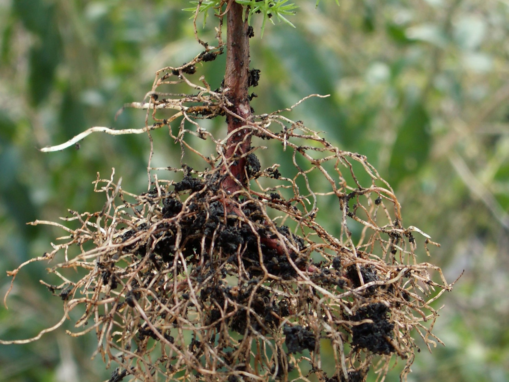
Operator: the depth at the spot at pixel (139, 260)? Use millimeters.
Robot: 418 millimeters, roughly.
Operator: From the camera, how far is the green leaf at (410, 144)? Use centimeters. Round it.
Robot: 72 centimeters from the camera.
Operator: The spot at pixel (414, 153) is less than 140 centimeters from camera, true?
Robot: Yes
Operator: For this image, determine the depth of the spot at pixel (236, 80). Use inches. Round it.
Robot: The depth is 16 inches.
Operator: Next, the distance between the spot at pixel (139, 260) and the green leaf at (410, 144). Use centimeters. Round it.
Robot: Somewhere around 37 centimeters.
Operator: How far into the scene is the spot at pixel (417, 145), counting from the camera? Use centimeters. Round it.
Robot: About 72 centimeters.
